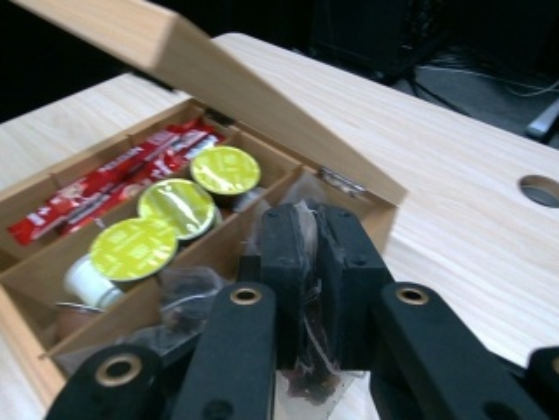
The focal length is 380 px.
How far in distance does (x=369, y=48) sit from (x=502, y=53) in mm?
565

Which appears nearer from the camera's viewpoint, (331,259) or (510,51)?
(331,259)

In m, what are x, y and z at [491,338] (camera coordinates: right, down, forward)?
(0.156, 0.094, 0.281)

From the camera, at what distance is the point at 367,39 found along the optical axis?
170.1 centimetres

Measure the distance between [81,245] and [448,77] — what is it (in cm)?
201.5

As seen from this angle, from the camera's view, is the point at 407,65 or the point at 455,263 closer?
the point at 455,263

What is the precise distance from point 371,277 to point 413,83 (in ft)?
6.383

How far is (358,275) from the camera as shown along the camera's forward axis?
75mm

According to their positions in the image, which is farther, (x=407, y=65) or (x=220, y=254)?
(x=407, y=65)

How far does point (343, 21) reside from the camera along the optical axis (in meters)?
1.708

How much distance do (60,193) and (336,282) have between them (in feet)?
0.901

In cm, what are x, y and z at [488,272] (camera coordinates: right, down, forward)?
(17.6, 5.2, 32.2)

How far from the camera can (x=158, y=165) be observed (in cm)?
29.5

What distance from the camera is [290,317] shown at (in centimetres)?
7.9

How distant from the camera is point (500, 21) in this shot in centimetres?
157.6

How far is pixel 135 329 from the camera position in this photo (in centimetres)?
23.2

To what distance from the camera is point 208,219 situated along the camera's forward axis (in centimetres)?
27.4

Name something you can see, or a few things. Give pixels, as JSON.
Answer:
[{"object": "clear sachet", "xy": [313, 368]}]
